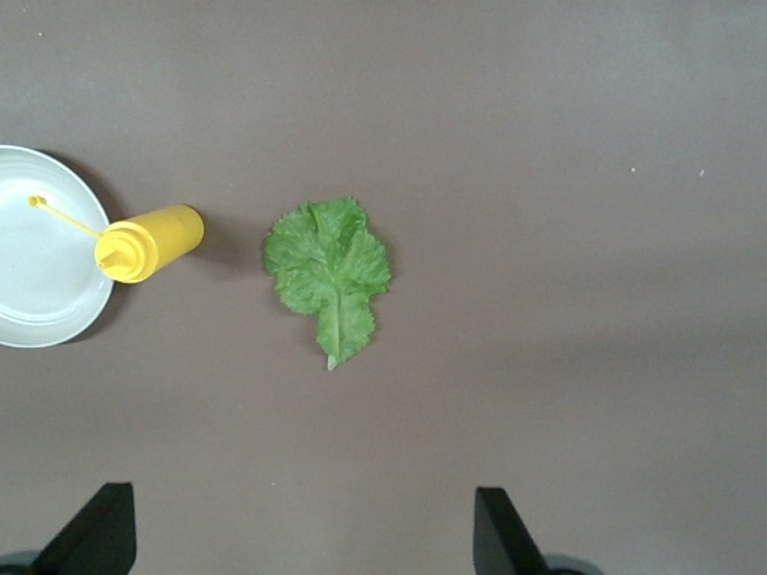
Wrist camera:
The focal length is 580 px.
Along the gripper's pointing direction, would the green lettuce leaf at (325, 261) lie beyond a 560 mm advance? no
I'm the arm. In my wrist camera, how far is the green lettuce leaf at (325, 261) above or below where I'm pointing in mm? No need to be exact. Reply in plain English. In the end effector frame, the vertical misalignment between the approach axis and the green lettuce leaf at (325, 261) is 41 mm up.
